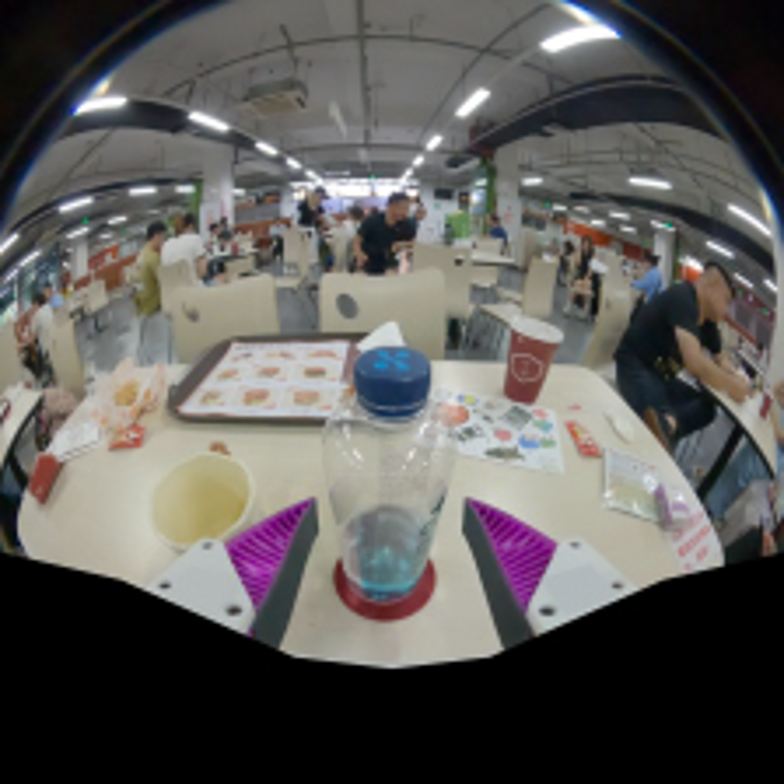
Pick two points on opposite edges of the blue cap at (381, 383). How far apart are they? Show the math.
Real size ≈ 2.4 cm
Endpoints: (355, 383), (428, 383)
Size in pixels = 428 − 355 = 73 px
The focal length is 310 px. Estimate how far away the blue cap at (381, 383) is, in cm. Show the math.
Depth = focal length × real size / size in pixels = 310 × 2.4 / 73 = 10.2 cm
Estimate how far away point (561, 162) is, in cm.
436.2
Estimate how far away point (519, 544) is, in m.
0.097
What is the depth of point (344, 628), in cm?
18.9
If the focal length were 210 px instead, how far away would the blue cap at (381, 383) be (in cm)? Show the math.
Depth = focal length × real size / size in pixels = 210 × 2.4 / 73 = 6.9 cm
